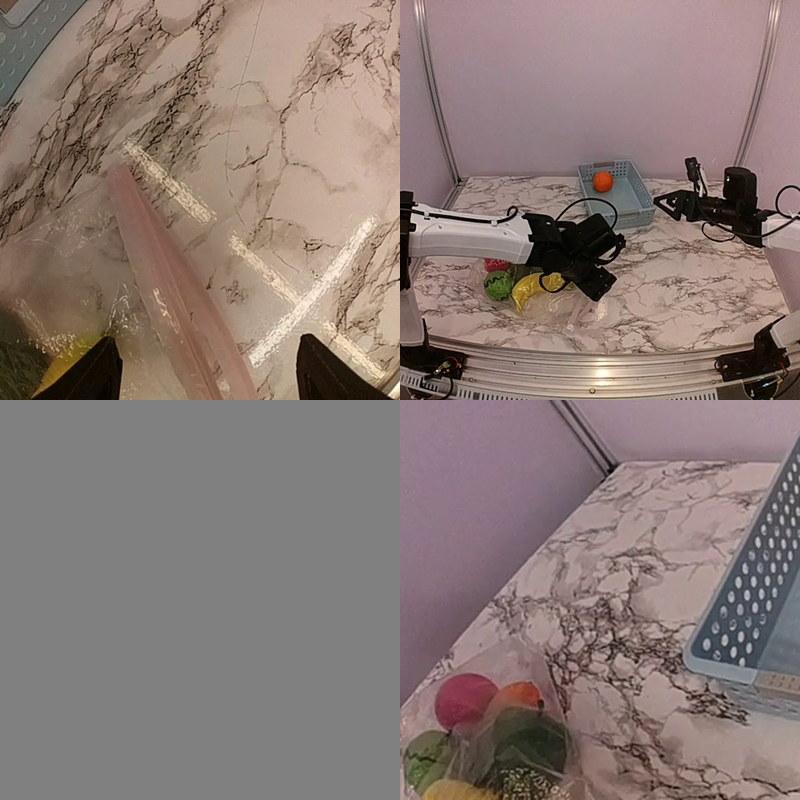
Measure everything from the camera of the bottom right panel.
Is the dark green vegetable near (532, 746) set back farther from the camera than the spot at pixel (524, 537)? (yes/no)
No.
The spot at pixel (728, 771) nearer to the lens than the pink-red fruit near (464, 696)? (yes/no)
Yes.
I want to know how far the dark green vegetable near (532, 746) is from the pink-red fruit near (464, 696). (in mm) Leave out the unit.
123
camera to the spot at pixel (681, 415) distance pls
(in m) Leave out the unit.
0.659
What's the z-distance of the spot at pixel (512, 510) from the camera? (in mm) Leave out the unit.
866
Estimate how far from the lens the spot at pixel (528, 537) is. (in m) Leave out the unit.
0.896
